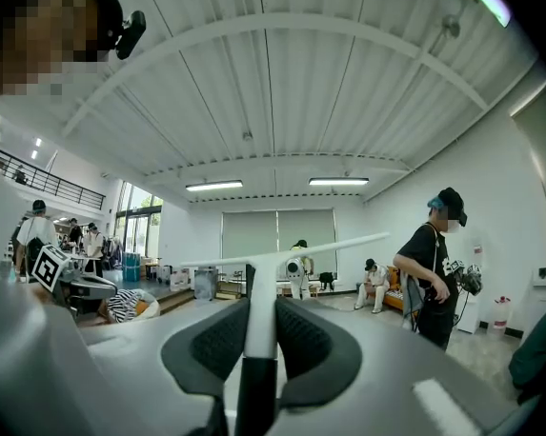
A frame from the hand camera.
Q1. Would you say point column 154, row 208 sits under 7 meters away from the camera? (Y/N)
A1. Y

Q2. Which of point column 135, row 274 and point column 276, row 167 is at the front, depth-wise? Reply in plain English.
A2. Of point column 135, row 274 and point column 276, row 167, nearest the camera position is point column 276, row 167.

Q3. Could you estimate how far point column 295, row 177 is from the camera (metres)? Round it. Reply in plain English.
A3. The camera is separated from point column 295, row 177 by 3.3 meters.

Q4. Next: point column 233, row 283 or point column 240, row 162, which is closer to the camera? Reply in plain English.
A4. Of point column 233, row 283 and point column 240, row 162, the shallower in depth is point column 240, row 162.

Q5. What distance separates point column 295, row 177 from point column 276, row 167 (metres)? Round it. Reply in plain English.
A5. The distance separating point column 295, row 177 and point column 276, row 167 is roughly 1.0 meters.

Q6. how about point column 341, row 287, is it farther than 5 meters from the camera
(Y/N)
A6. N

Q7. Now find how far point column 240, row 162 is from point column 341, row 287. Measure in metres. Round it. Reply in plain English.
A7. Straight-line distance, point column 341, row 287 to point column 240, row 162: 4.3 meters.

